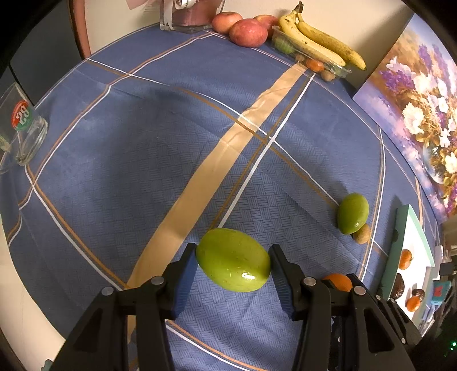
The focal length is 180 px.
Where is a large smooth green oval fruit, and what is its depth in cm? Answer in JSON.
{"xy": [233, 260], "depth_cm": 9.3}
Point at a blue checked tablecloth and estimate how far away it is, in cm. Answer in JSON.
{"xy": [148, 160], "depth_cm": 15.1}
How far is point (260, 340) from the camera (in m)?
0.125
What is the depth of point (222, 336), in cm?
12.1
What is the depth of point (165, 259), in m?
0.132
